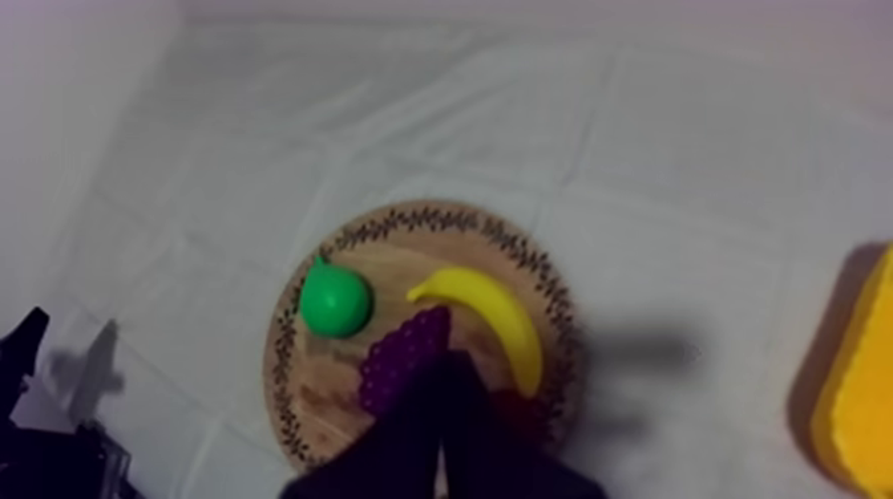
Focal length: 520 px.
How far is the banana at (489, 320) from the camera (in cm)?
45.0
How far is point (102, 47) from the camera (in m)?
0.67
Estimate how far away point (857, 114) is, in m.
0.42
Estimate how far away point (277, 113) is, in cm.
61.2
